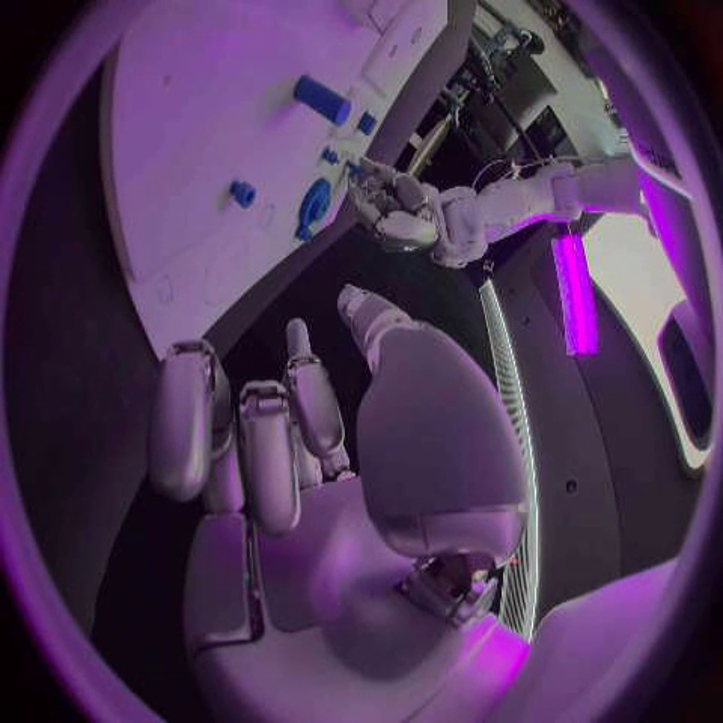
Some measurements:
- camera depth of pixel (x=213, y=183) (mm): 89
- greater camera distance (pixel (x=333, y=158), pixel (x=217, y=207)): pixel (x=333, y=158)
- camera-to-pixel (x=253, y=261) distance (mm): 210
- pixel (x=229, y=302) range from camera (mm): 209
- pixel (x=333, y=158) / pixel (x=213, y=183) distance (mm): 162
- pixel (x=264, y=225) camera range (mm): 184
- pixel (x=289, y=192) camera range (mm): 187
